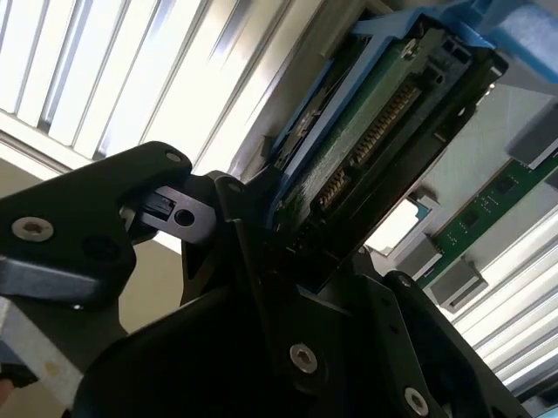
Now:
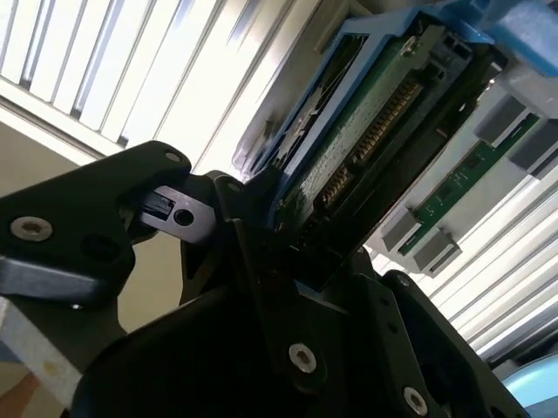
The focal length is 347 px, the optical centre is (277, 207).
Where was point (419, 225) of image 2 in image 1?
[440, 255]
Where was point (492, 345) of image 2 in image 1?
[516, 378]
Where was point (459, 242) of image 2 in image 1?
[481, 271]
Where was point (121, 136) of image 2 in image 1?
[97, 151]
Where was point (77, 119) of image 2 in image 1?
[45, 133]
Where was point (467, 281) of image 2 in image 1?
[489, 312]
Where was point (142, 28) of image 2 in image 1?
[117, 28]
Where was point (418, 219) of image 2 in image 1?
[437, 247]
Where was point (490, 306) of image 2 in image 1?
[513, 338]
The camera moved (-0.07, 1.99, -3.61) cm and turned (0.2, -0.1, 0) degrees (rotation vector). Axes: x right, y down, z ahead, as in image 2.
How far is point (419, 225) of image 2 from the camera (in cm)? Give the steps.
Same point in image 1: (440, 255)
Lens distortion: small
Corrected for the turn = (440, 255) rotated by (-0.2, 0.1, 0) degrees = (441, 256)
Shift in y = 256 - 225 = 31 px
Pixels from centre = 256 - 207 = 49 px
Depth = (focal length · move down - pixels from centre · move ahead) / shift = (347 · 1.99 - 49 · (-3.61)) / 31 = (690.53 - (-176.89)) / 31 = 867.42 / 31 = 28.0 cm
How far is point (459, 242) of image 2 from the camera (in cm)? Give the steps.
Same point in image 1: (481, 271)
Lens distortion: small
Corrected for the turn = (481, 271) rotated by (-0.2, 0.1, 0) degrees = (482, 272)
Shift in y = 272 - 242 = 30 px
Pixels from centre = 272 - 207 = 65 px
Depth = (focal length · move down - pixels from centre · move ahead) / shift = (347 · 1.99 - 65 · (-3.61)) / 30 = (690.53 - (-234.65)) / 30 = 925.18 / 30 = 30.8 cm
